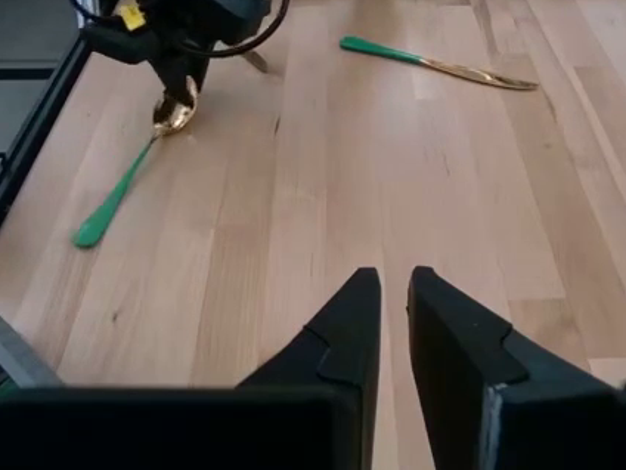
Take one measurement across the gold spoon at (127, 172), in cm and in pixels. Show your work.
True size: about 17.8 cm
Endpoints: (74, 243), (194, 85)
Apparent size = sqrt((194 - 74)^2 + (243 - 85)^2) = 198 px
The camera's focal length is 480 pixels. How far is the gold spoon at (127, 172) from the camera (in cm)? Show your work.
Depth = focal length * true size / apparent size = 480 * 17.8 / 198 = 43.2 cm
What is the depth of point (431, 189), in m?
0.44
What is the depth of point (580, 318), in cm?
35.9
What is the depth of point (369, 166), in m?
0.45
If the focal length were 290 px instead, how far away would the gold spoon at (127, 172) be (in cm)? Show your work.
Depth = focal length * true size / apparent size = 290 * 17.8 / 198 = 26.1 cm
